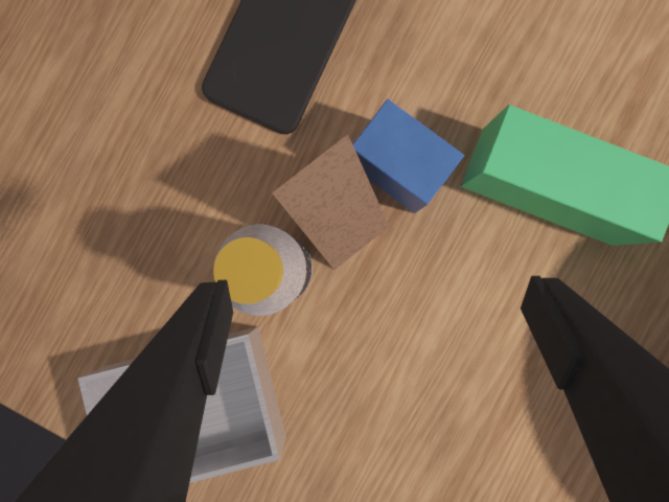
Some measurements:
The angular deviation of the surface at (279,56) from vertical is 90 degrees.
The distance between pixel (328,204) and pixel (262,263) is 7 centimetres.
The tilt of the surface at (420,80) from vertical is 90 degrees.
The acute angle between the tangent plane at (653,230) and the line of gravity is 89 degrees.
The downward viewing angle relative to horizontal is 88 degrees.
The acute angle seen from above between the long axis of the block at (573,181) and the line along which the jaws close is 22 degrees.
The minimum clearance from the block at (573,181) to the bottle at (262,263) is 11 centimetres.
